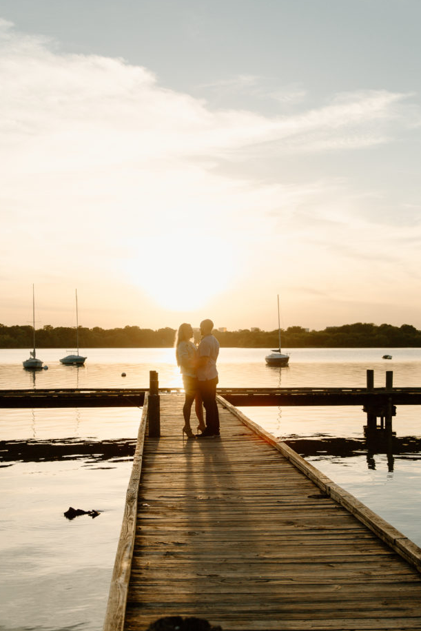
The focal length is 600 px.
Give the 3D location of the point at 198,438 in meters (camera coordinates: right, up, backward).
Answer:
(-0.25, -2.50, -12.24)

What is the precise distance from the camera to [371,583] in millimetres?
4923

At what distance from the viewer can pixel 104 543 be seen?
444 inches

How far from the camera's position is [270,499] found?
7.58m

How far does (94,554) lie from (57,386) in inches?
1900

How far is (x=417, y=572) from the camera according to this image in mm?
5128

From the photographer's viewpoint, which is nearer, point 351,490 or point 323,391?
point 351,490

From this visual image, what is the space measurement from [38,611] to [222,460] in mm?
3553

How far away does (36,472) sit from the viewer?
18.7 m

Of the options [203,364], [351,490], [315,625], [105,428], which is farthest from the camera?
[105,428]

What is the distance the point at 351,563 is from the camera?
5.36 metres

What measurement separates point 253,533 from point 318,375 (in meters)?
72.9

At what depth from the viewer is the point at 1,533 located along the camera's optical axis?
12034 millimetres

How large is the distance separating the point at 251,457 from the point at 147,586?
18.5ft

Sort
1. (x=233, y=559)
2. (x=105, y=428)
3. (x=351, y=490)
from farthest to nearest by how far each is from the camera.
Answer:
1. (x=105, y=428)
2. (x=351, y=490)
3. (x=233, y=559)

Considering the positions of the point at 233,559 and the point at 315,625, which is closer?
the point at 315,625

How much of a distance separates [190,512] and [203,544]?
1.14m

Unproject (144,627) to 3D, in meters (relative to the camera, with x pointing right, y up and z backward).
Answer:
(-0.46, -2.16, -4.14)

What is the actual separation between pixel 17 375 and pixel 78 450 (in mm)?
57529

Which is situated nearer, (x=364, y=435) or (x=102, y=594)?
(x=102, y=594)

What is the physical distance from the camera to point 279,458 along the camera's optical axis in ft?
33.7

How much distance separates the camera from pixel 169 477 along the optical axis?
8.80 meters

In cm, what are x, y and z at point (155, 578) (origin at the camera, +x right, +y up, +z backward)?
(-46, -221, -504)
